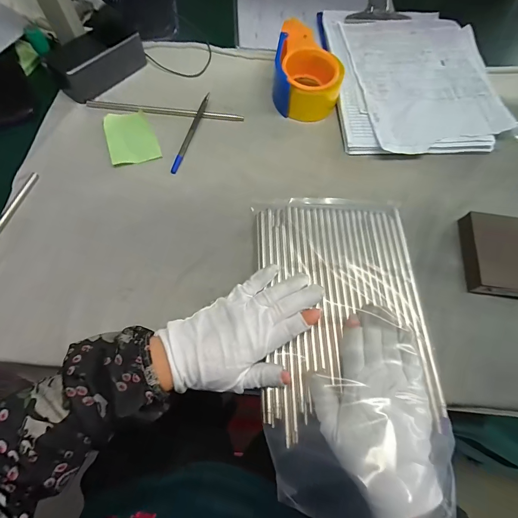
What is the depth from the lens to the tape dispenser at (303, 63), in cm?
44.1
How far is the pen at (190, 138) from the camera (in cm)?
42.3
